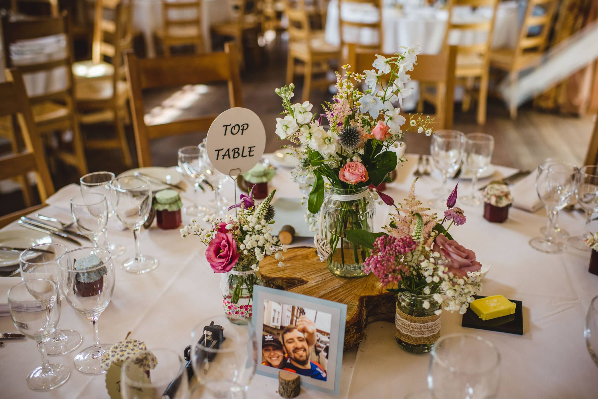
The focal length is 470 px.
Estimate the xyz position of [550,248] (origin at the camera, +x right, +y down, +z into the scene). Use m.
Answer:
(0.62, 0.12, 1.17)

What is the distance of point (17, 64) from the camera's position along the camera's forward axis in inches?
108

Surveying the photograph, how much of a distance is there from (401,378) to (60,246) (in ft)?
2.33

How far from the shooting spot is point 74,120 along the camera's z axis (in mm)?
2946

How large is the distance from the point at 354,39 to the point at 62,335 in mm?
3844

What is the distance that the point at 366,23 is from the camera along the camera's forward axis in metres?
3.91

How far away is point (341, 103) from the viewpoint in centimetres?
85

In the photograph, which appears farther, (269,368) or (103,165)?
(103,165)

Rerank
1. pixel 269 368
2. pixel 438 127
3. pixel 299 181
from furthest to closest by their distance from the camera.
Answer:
1. pixel 438 127
2. pixel 299 181
3. pixel 269 368

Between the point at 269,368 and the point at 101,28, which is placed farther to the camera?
the point at 101,28

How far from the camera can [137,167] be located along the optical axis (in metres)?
3.65

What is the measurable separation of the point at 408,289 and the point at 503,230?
0.59 metres

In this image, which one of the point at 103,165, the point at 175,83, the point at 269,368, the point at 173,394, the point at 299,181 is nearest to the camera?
the point at 173,394

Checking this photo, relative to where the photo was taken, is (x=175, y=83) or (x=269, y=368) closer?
(x=269, y=368)

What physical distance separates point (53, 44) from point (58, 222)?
105 inches

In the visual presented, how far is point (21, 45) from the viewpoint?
329cm

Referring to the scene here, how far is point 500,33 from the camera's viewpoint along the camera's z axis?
441cm

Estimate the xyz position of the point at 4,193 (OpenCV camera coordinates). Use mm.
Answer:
(-1941, -38, 3120)

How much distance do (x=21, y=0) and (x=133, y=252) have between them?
526cm

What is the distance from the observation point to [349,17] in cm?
434

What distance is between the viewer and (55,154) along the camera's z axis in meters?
3.36

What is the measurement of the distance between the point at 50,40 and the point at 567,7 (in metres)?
4.57

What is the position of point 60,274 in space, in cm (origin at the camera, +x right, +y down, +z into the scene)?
(-41, 13, 81)
